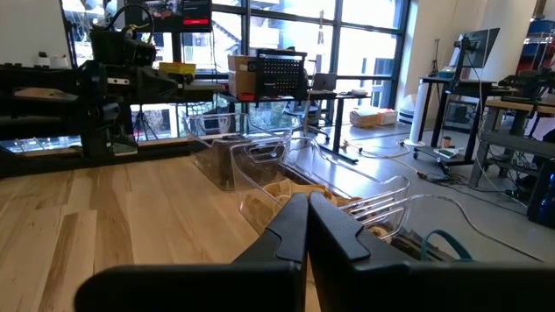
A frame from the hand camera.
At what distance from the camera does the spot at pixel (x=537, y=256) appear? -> I'd estimate 1.76 m.
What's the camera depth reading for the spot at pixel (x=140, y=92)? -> About 0.53 m from the camera.
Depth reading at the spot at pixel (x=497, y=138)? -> Estimated at 2.55 m.
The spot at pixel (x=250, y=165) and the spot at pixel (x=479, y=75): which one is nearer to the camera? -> Closer: the spot at pixel (x=250, y=165)
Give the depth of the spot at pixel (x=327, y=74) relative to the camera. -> Depth: 3.22 m.
